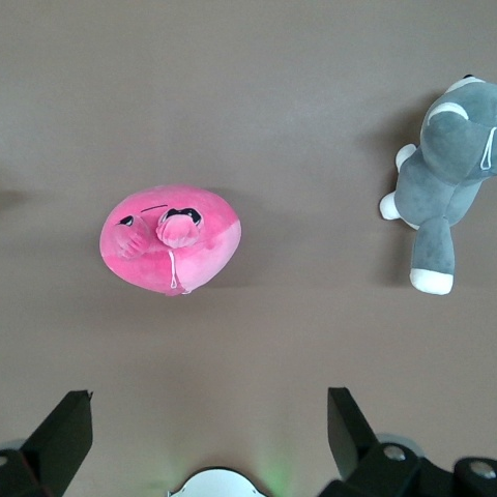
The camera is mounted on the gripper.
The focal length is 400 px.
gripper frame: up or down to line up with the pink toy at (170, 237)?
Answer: Up.
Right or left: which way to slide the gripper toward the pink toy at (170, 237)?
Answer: Left.
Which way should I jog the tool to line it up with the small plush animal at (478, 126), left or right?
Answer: Right.
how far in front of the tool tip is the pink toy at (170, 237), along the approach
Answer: About 0.277 m.
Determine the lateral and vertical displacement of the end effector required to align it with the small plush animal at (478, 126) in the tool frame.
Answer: 0.281 m right, then 0.163 m up.
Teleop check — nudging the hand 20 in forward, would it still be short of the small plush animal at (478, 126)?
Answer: No.
